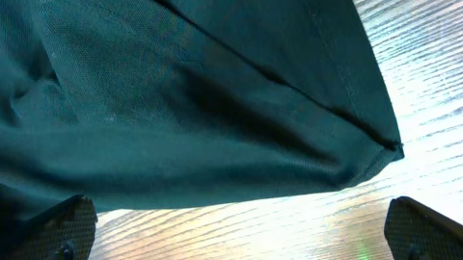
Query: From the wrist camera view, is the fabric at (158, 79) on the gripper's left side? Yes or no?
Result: Yes.
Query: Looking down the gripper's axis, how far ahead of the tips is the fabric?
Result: Approx. 9.8 centimeters.
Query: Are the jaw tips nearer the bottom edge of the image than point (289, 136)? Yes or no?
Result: Yes.
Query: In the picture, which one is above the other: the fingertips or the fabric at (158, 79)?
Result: The fabric at (158, 79).
